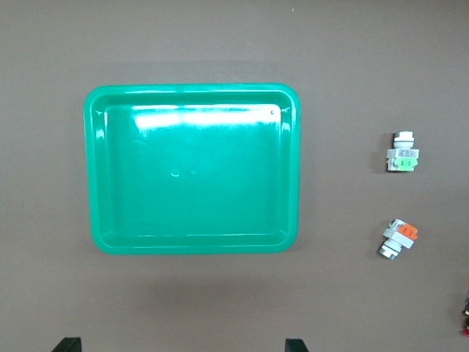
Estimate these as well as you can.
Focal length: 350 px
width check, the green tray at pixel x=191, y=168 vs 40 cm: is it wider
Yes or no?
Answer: No.
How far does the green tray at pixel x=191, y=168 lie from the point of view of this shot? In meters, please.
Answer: Around 0.564 m.
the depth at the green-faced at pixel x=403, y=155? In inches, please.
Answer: 21.1 in.
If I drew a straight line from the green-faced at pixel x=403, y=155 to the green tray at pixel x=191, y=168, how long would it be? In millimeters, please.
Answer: Looks like 336 mm.
